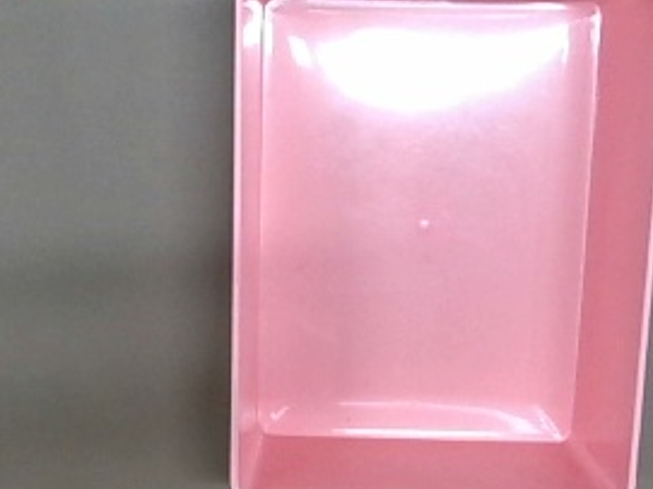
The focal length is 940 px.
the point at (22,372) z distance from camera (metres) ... 0.654
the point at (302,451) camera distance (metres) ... 0.638
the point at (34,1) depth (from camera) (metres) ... 0.616
